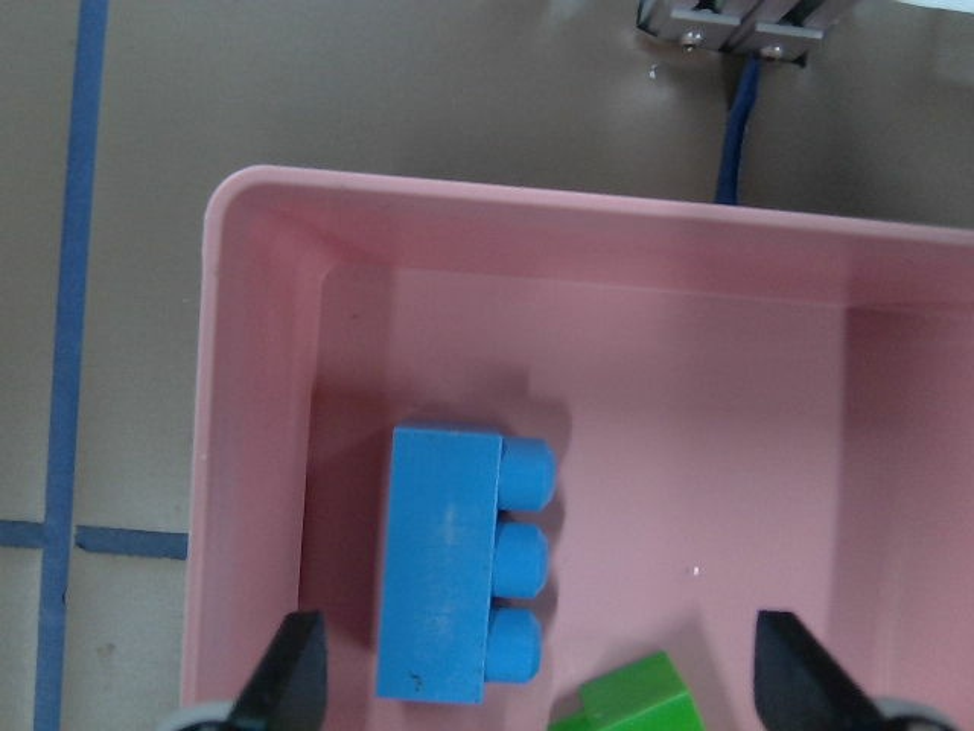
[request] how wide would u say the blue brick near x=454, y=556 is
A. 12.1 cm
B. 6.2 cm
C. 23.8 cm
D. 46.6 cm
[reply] B
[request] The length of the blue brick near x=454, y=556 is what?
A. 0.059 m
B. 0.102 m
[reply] B
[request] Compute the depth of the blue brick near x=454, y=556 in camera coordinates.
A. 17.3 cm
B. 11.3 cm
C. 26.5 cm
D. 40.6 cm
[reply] C
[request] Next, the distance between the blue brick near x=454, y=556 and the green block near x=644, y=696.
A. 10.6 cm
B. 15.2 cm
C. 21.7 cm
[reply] A
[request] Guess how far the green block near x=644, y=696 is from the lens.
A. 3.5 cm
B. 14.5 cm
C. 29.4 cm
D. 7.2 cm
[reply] C
